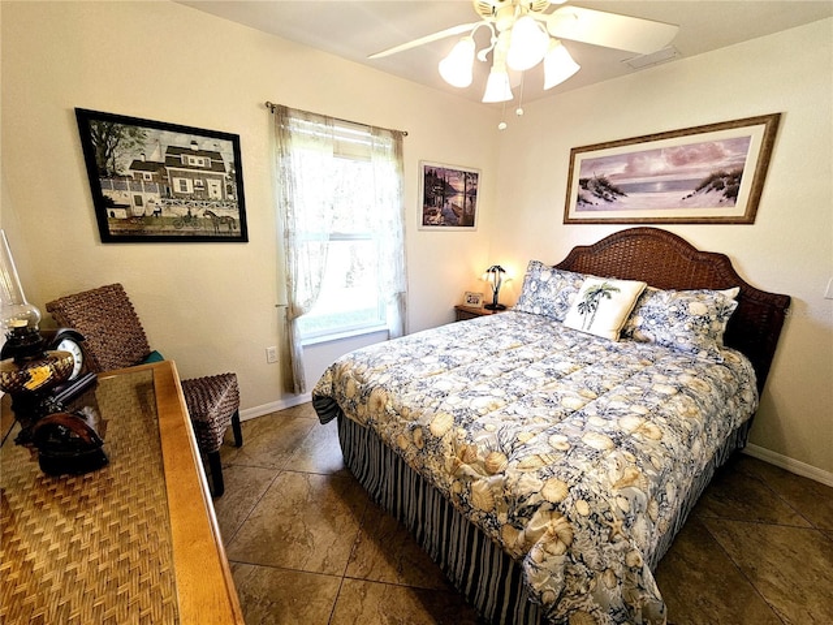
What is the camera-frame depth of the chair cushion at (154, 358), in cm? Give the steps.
Opposite edges: (141, 362), (164, 358)
Actual span parallel to the image plane ≈ 13.1 cm
Span in pixels = √((164 − 141)² + (362 − 358)²) = 23 px
Focal length ≈ 340 px
Distance = focal length × actual span / span in pixels = 340 × 13.1 / 23 = 193.7 cm
